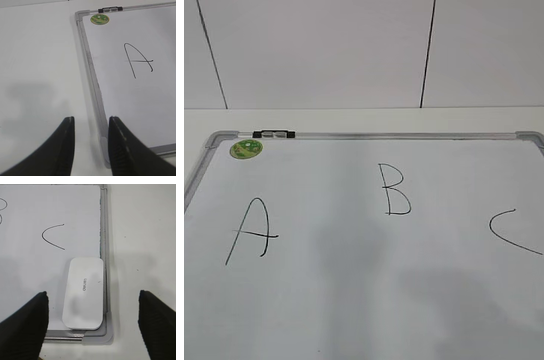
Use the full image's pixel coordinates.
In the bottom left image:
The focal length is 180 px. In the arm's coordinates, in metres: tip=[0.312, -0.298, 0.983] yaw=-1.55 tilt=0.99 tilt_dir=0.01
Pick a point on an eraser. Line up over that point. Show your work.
Eraser: at (83, 292)
Spot straight below the gripper: (90, 347)
Error right in the image ≈ -0.010 m
Error up in the image ≈ 0.075 m
Image right, in the arm's axes = (cos(yaw), sin(yaw)) = (cos(-1.55), sin(-1.55)) = (0.021, -1.000)
Image up, in the arm's axes = (-sin(yaw), cos(yaw)) = (1.000, 0.021)
Move = error right × image right + error up × image up = -0.010 × (0.021, -1.000) + 0.075 × (1.000, 0.021) = (0.075, 0.012) m
Target = tip + move = (0.312, -0.298) + (0.075, 0.012) = (0.387, -0.286) m
Distance to move = √(0.075² + 0.012²) = 0.076 m
Lined up already (within 0.02 m)? 0.076 ≥ 0.02, so no
